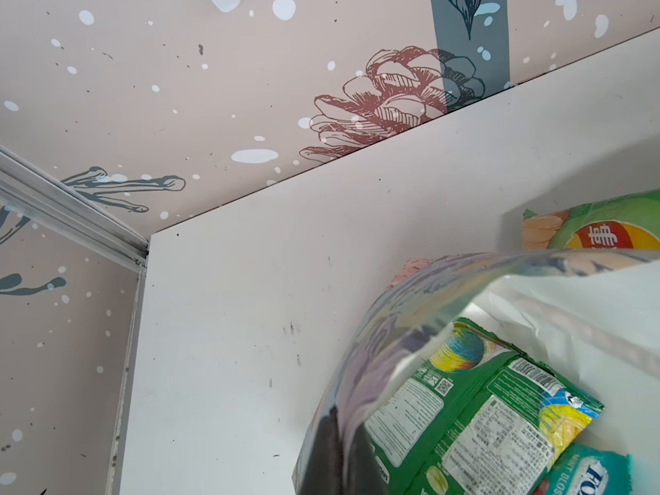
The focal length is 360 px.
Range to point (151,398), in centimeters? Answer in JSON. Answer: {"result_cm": 47.3}
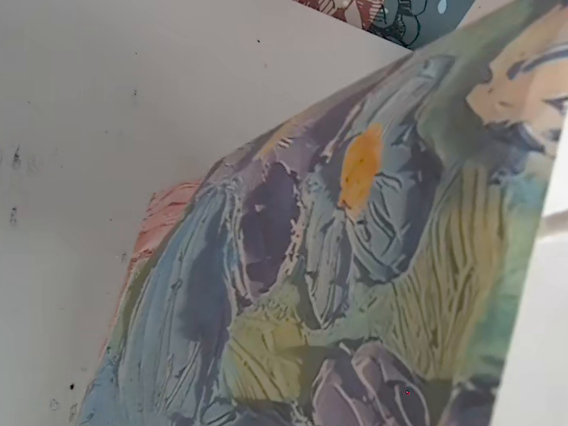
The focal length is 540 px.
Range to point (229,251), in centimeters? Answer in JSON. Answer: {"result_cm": 14.9}
